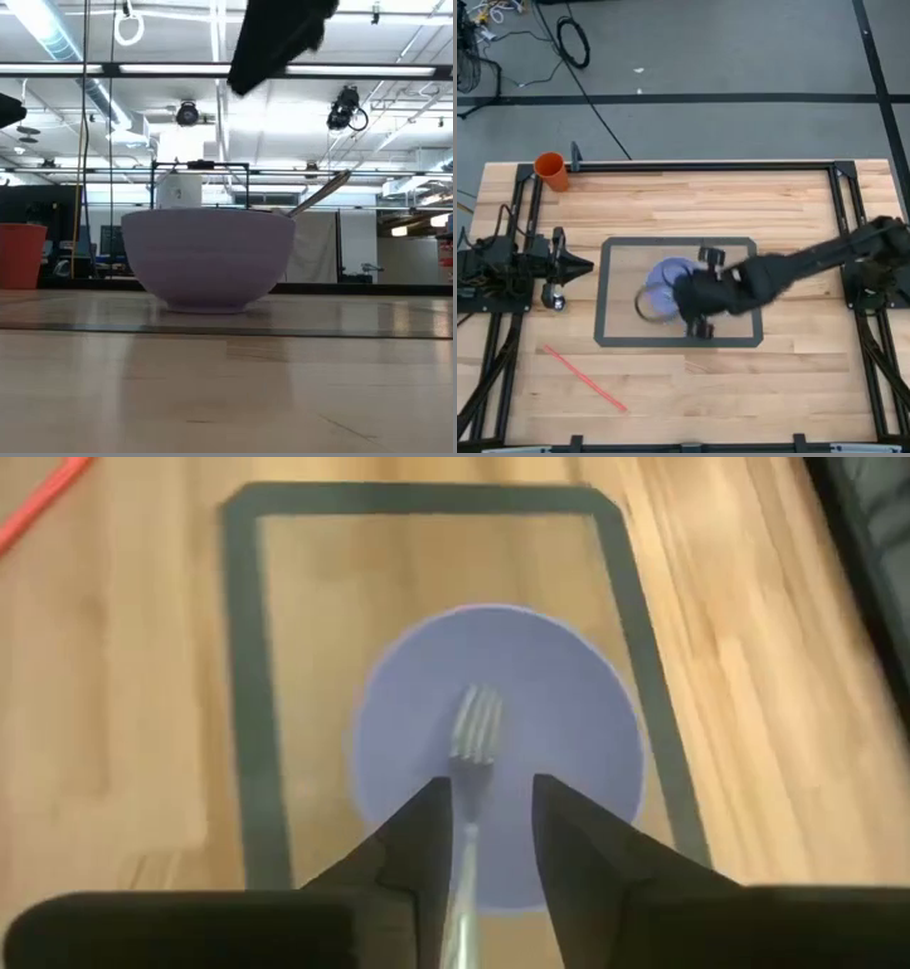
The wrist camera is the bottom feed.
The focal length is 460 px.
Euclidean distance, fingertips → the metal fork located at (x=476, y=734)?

That's about 16.9 cm.

